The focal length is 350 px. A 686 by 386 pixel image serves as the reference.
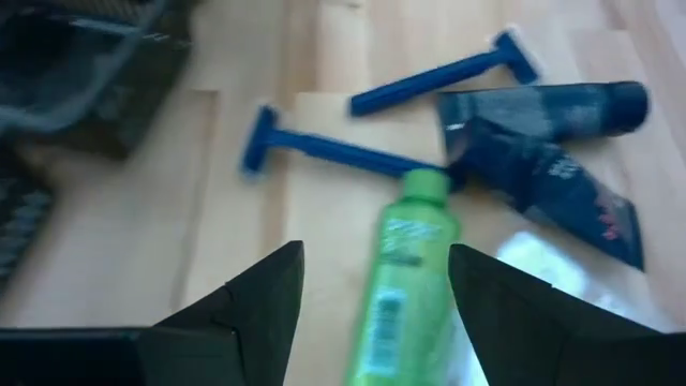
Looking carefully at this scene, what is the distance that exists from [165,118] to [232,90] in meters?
0.040

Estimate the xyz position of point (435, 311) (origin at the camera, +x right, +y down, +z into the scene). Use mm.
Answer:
(34, 44, 133)

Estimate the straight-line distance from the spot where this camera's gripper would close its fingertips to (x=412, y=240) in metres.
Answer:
0.038

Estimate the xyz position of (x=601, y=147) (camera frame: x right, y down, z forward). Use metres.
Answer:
(0.146, -0.028, 0.196)

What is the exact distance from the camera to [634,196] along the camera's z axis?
184mm

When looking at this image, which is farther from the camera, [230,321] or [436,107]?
[436,107]

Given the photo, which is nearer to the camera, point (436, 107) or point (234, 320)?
point (234, 320)

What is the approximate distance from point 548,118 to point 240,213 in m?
0.166

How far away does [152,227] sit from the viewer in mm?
170

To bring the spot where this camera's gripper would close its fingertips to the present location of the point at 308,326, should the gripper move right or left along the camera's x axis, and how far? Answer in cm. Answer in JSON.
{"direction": "left", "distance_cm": 2.7}

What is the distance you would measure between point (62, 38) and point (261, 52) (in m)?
0.122

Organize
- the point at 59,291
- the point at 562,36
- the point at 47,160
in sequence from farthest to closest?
the point at 562,36 > the point at 47,160 > the point at 59,291

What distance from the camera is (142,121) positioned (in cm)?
18.0

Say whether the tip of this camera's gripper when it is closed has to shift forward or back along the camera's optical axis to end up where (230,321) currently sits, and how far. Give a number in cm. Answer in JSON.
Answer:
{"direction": "back", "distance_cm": 4.9}

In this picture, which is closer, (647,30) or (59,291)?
(59,291)

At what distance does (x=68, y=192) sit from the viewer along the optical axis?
0.175 metres

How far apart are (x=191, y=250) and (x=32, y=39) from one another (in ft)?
0.575

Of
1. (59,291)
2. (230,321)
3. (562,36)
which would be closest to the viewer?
(230,321)

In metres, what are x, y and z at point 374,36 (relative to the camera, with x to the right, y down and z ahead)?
(0.019, -0.103, 0.224)

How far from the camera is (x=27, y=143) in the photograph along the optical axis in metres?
0.185

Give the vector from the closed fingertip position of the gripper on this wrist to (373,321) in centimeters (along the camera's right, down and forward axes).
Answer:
(0.0, 2.8, 2.2)

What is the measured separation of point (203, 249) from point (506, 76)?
0.200m

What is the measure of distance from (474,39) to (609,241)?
0.479 feet

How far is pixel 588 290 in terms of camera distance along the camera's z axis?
5.76 inches

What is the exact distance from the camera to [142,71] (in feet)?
0.525

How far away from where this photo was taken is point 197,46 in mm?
216

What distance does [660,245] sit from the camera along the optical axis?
6.86 inches
